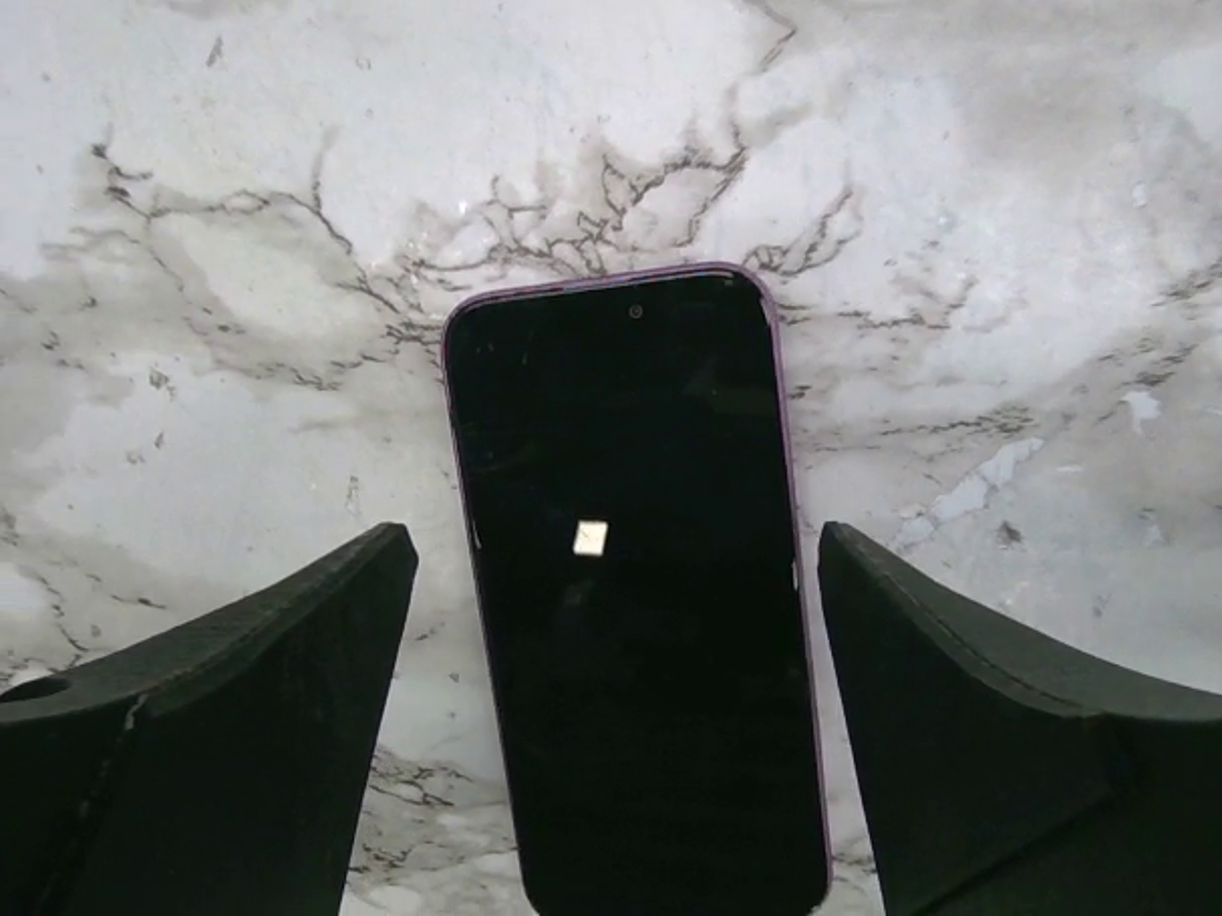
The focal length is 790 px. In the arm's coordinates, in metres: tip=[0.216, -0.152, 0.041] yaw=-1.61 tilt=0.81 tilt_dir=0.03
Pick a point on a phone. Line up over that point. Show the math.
Phone: at (619, 431)
Going straight down, the gripper lands at: (626, 524)
Offset right in the image ≈ -0.001 m
Offset up in the image ≈ 0.020 m
Image right, in the arm's axes = (cos(yaw), sin(yaw)) = (cos(-1.61), sin(-1.61)) = (-0.039, -0.999)
Image up, in the arm's axes = (-sin(yaw), cos(yaw)) = (0.999, -0.039)
Move = offset right × image right + offset up × image up = -0.001 × (-0.039, -0.999) + 0.020 × (0.999, -0.039) = (0.020, 0.000) m
New position = tip + move = (0.216, -0.152) + (0.020, 0.000) = (0.236, -0.152) m
Length of the move = √(0.020² + 0.000²) = 0.02000 m
Already lined up (within 0.02 m)? 0.02000 ≥ 0.02, so no
